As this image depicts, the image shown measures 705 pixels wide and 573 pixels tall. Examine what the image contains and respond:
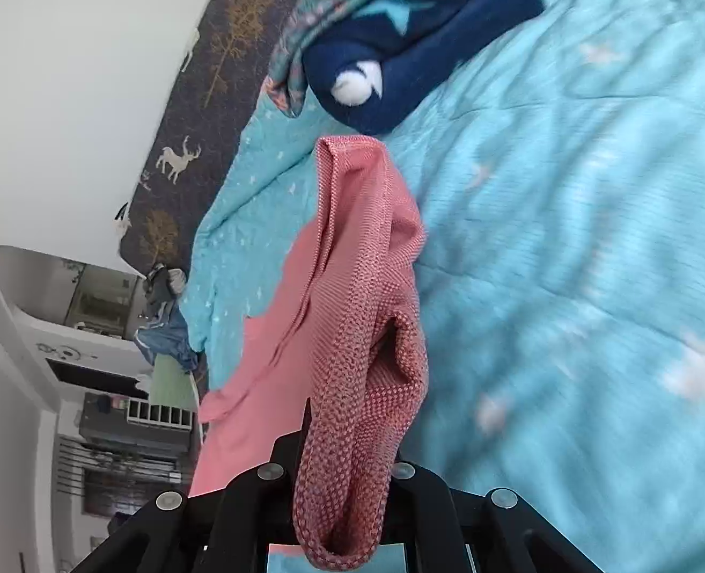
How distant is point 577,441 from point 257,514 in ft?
0.325

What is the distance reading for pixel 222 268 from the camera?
917mm

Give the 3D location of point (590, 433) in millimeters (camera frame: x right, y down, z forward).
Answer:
(79, 45, 79)

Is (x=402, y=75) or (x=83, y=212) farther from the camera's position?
(x=83, y=212)

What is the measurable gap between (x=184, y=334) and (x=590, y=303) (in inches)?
53.05

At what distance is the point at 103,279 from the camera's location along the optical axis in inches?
121.88

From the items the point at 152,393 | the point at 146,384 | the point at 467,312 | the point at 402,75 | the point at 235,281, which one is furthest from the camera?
the point at 146,384

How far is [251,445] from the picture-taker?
17.0 centimetres

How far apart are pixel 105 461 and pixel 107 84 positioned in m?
5.026

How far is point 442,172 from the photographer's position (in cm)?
18.1

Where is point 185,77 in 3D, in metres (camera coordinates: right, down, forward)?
(-0.560, -0.752, 0.878)

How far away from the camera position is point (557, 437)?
88 mm

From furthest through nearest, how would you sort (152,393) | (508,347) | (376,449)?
(152,393)
(508,347)
(376,449)

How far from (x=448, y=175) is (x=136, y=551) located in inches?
8.08

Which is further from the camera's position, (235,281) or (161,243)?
(161,243)

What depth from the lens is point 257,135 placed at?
70.5 centimetres

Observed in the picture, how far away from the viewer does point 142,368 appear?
2735mm

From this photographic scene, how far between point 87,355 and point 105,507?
2.771 meters

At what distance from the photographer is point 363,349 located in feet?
0.297

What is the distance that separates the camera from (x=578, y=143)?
4.30 inches

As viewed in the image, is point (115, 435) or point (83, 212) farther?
point (115, 435)

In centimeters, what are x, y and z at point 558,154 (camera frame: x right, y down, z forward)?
(9.1, -6.0, 11.8)

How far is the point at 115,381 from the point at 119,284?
1143mm
